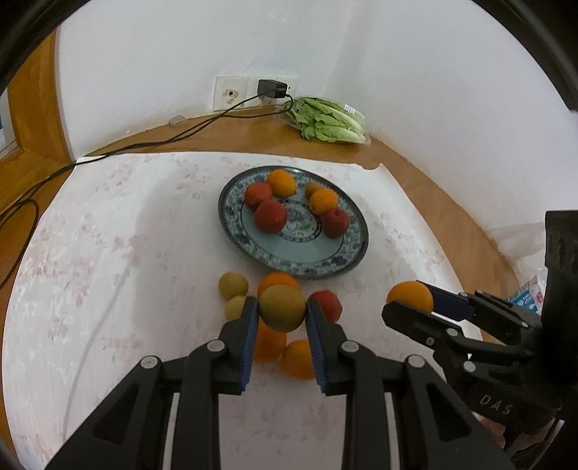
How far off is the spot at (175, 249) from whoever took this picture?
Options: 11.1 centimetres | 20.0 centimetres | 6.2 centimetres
20.0 centimetres
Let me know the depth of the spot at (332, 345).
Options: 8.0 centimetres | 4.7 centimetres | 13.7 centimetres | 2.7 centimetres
8.0 centimetres
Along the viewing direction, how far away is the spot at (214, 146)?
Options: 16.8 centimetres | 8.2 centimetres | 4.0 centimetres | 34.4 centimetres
34.4 centimetres
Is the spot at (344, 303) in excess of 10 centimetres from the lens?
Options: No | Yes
Yes
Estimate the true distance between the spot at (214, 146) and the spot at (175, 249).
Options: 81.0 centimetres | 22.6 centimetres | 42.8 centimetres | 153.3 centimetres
22.6 centimetres
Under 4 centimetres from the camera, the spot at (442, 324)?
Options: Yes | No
No
